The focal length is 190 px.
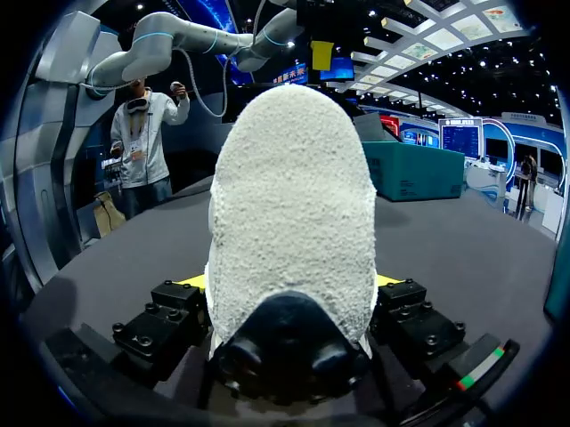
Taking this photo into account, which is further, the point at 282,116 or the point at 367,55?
the point at 367,55

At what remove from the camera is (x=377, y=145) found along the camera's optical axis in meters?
0.45

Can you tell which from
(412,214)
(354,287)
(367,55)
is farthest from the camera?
(367,55)

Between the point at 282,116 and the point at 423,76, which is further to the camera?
the point at 423,76

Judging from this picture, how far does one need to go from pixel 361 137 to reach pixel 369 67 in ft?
21.34

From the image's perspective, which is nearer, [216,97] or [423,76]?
[216,97]

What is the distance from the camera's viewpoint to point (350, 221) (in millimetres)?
59

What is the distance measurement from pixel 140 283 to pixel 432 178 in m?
0.60

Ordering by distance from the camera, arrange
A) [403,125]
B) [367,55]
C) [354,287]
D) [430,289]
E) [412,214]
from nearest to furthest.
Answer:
[354,287]
[430,289]
[412,214]
[367,55]
[403,125]

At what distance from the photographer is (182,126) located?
229.9cm

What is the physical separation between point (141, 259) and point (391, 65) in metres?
7.57

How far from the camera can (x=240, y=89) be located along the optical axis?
233.9cm

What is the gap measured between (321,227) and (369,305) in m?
0.04

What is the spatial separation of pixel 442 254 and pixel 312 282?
8.85 inches

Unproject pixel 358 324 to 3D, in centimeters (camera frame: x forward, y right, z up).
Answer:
(5.7, 2.6, -4.5)

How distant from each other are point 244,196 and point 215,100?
288.4 centimetres

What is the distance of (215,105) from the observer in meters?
2.30

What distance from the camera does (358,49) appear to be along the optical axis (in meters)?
4.17

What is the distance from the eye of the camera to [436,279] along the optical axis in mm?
137

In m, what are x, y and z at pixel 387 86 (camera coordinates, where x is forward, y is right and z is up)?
(5.423, 3.748, 4.499)

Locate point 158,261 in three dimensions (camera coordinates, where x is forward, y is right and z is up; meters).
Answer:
(0.185, -0.160, -0.069)

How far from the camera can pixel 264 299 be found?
0.05 meters

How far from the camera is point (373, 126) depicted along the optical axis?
74.2 centimetres
